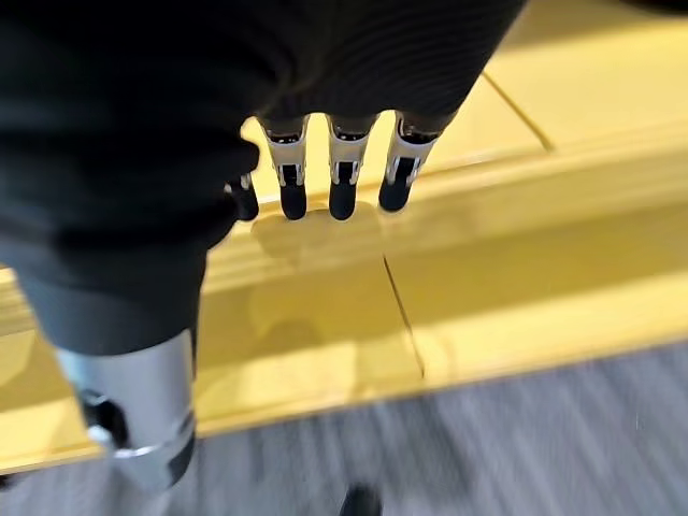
How far into the scene is the spot at pixel (71, 205), counting from the camera?
Answer:
~5 centimeters.
how far the spot at pixel (433, 115) from the spot at pixel (166, 341)
Answer:
~9 centimeters.
How much further from the camera does the spot at pixel (433, 115) appear to be than the spot at pixel (219, 201)?
Answer:
~3 centimeters.
Check whether the distance from the camera to the spot at pixel (380, 26) is below 12 centimeters. Answer yes or no.
Answer:
Yes.
Tell me if the spot at pixel (98, 328) is nearer to the camera than 3 centimeters. Answer yes or no.
Answer:
No.
How far from the spot at pixel (170, 325) is the spot at pixel (380, 26)?
Answer:
~7 centimeters.
How far off is the spot at pixel (219, 201) from the spot at pixel (71, 205)?
Answer:
~2 centimeters.
What's the depth to the spot at pixel (170, 325)?
Answer:
~6 centimeters.
